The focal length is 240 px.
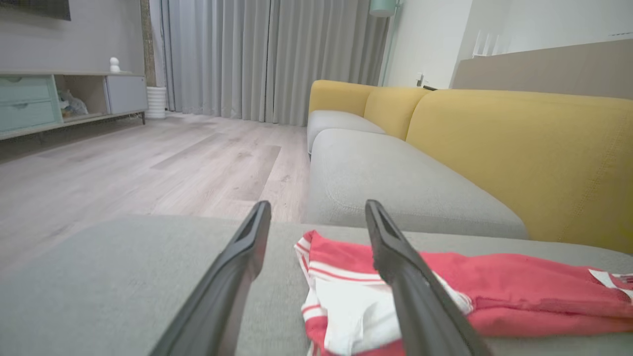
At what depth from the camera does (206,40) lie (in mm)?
3134

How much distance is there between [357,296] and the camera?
0.228 m

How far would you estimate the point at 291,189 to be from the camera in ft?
4.766

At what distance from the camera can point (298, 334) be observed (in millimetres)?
212

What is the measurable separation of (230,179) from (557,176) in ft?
4.718

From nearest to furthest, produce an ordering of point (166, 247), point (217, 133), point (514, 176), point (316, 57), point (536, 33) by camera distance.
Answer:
1. point (166, 247)
2. point (514, 176)
3. point (536, 33)
4. point (217, 133)
5. point (316, 57)

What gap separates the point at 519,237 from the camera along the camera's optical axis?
605 millimetres

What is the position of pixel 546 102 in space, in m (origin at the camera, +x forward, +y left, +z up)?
(0.702, -0.701, 0.261)

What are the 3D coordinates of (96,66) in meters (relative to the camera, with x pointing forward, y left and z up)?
(2.160, 2.058, 1.138)

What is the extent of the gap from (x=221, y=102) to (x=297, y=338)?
373.8cm

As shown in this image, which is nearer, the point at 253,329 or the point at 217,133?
the point at 253,329

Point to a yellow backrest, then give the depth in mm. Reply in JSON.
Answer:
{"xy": [519, 149], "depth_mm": 741}

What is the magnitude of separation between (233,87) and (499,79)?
3.116 m

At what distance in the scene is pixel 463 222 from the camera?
58.3 centimetres

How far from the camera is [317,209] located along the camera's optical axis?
0.655 m

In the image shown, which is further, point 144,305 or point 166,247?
point 166,247

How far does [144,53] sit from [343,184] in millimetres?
3084

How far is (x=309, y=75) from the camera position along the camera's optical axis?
10.974 feet
